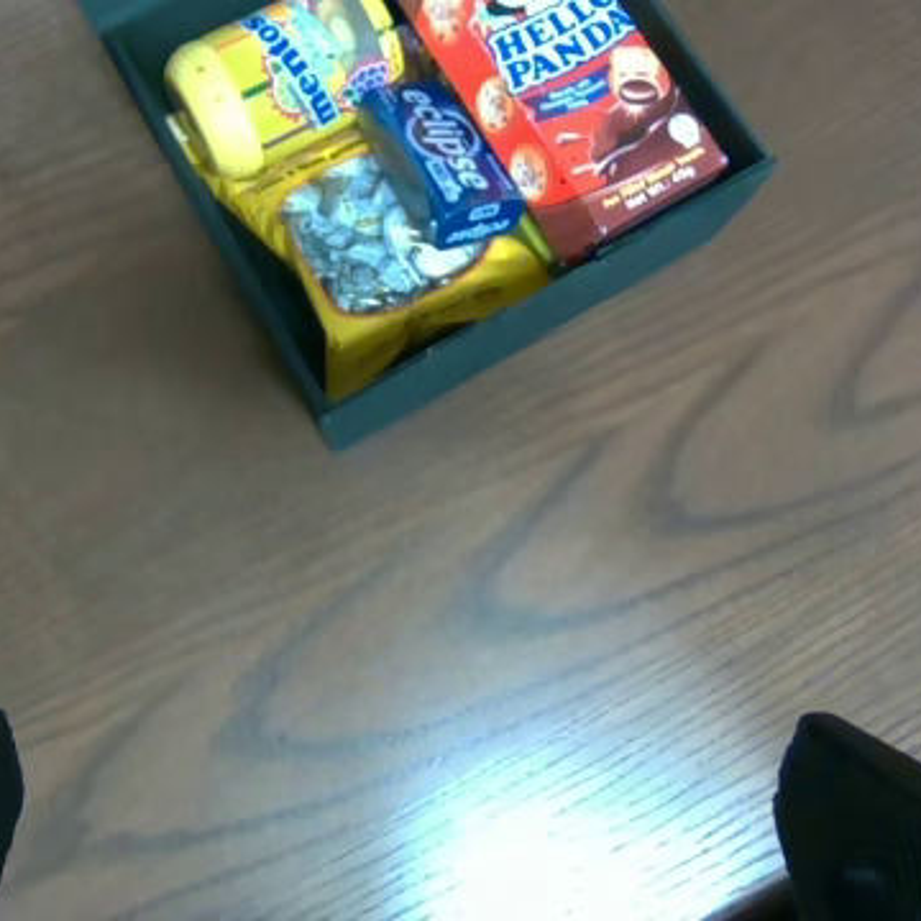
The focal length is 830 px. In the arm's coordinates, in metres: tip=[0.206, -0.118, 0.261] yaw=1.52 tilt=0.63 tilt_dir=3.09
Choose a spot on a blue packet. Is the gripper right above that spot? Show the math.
Blue packet: at (443, 167)
Spot straight below the gripper: (386, 650)
Gap right in the picture ≈ 0.021 m
Gap up in the picture ≈ 0.191 m
Picture right, in the arm's axes = (cos(yaw), sin(yaw)) = (cos(1.52), sin(1.52)) = (0.051, 0.999)
Picture up, in the arm's axes = (-sin(yaw), cos(yaw)) = (-0.999, 0.051)
Move = gap right × picture right + gap up × picture up = 0.021 × (0.051, 0.999) + 0.191 × (-0.999, 0.051) = (-0.190, 0.031) m
Target = tip + move = (0.206, -0.118) + (-0.190, 0.031) = (0.016, -0.087) m
Length of the move = √((-0.190)² + 0.031²) = 0.193 m
Lined up (within 0.02 m)? 0.193 ≥ 0.02, so no
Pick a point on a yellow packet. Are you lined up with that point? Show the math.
Yellow packet: at (397, 290)
Spot straight below the gripper: (386, 650)
Gap right in the picture ≈ 0.004 m
Gap up in the picture ≈ 0.147 m
Picture right, in the arm's axes = (cos(yaw), sin(yaw)) = (cos(1.52), sin(1.52)) = (0.051, 0.999)
Picture up, in the arm's axes = (-sin(yaw), cos(yaw)) = (-0.999, 0.051)
Move = gap right × picture right + gap up × picture up = 0.004 × (0.051, 0.999) + 0.147 × (-0.999, 0.051) = (-0.147, 0.011) m
Target = tip + move = (0.206, -0.118) + (-0.147, 0.011) = (0.059, -0.107) m
Length of the move = √((-0.147)² + 0.011²) = 0.147 m
Lined up (within 0.02 m)? 0.147 ≥ 0.02, so no
